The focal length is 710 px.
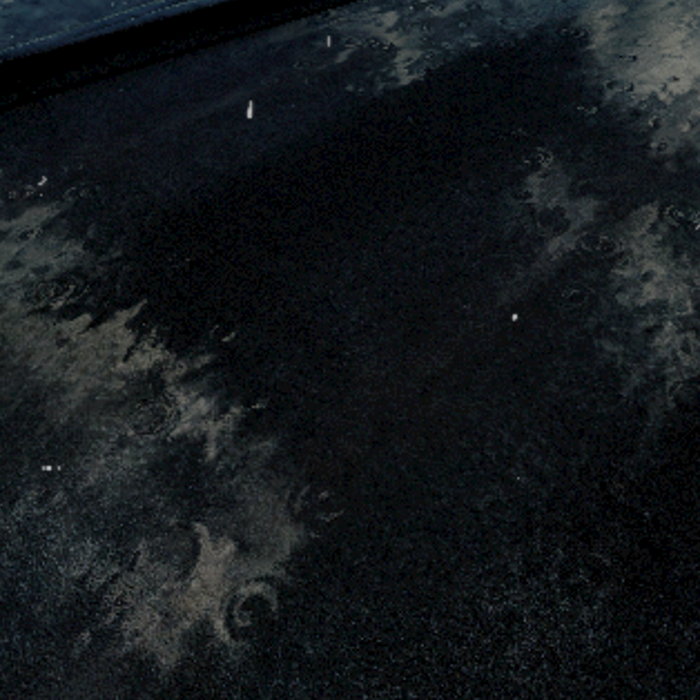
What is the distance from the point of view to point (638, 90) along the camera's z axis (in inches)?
245

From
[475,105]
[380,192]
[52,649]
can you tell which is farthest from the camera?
[475,105]

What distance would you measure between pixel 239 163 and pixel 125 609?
12.2 ft

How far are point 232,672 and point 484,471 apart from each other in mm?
1384

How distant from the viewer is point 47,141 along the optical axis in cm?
657

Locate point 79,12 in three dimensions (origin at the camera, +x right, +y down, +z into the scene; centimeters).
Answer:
(-298, -382, 822)

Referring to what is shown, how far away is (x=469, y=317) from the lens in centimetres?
433

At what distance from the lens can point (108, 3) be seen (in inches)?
329

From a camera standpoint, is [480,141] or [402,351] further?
[480,141]

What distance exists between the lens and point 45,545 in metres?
3.62

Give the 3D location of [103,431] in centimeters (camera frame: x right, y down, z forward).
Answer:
(-126, 40, 407)

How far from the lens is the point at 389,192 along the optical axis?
5.42 m

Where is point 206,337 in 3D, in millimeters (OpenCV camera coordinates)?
(-831, -95, 4495)

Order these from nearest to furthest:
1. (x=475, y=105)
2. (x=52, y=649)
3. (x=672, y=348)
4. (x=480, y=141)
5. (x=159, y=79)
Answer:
(x=52, y=649)
(x=672, y=348)
(x=480, y=141)
(x=475, y=105)
(x=159, y=79)

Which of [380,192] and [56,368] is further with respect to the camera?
[380,192]

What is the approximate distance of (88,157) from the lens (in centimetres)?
629

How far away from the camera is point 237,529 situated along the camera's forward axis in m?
3.53

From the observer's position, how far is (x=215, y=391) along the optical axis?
417cm

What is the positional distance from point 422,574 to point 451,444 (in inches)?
27.7

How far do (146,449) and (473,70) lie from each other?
4.97 meters

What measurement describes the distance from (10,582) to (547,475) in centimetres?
246

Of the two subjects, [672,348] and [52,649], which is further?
[672,348]

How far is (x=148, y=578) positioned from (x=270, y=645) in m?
0.66
